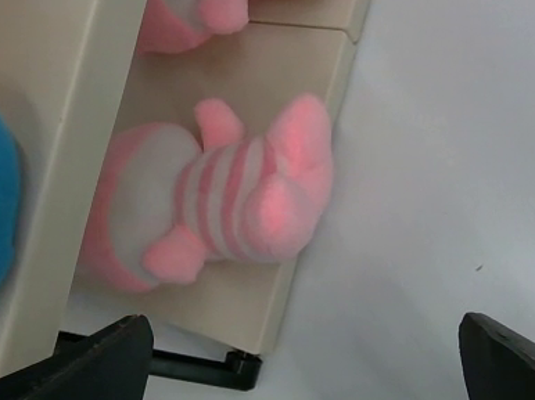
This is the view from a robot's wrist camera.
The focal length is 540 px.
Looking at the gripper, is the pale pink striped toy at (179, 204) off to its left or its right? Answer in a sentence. Relative to my fingers, the pale pink striped toy at (179, 204) is on my left.
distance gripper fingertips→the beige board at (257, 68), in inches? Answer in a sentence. Right now, the beige board at (257, 68) is 11.3 inches from the gripper tips.
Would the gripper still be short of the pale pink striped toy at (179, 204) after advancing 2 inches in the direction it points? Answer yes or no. yes
